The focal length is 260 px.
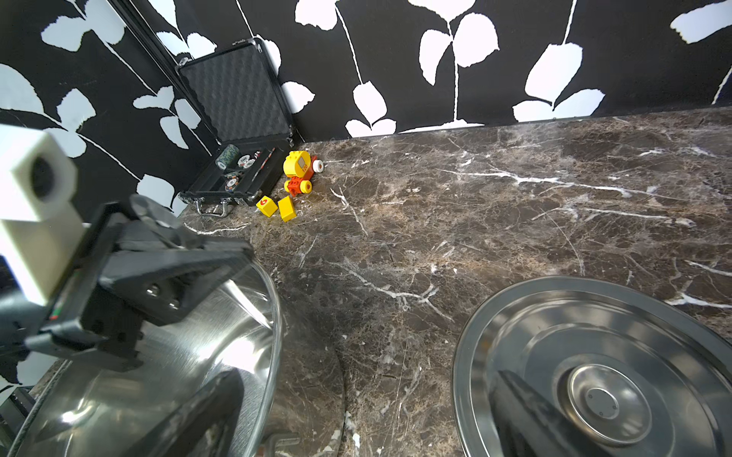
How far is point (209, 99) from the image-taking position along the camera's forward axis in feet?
2.219

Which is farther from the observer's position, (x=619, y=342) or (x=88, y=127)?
(x=88, y=127)

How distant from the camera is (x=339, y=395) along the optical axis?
0.981 ft

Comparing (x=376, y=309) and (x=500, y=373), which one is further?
(x=376, y=309)

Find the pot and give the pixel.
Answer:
[237, 316]

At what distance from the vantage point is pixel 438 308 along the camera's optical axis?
0.340m

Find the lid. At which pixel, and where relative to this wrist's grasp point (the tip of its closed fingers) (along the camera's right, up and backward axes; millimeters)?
(594,356), offset (231, -63, -160)

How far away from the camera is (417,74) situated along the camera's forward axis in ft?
1.655

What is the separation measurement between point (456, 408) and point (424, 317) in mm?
98

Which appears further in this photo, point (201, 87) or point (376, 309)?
point (201, 87)

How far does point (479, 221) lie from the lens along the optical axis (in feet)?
1.304

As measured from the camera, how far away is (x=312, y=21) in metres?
0.493

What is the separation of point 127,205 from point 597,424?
40.8cm

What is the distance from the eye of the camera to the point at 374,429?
284 mm

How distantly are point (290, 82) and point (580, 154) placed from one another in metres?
0.591

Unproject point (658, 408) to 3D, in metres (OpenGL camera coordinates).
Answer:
(0.253, -0.138, -0.217)

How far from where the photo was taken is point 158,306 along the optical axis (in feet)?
0.502

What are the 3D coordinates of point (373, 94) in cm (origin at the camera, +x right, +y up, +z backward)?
(2.3, 28.7, -55.9)

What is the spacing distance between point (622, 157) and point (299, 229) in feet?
1.775
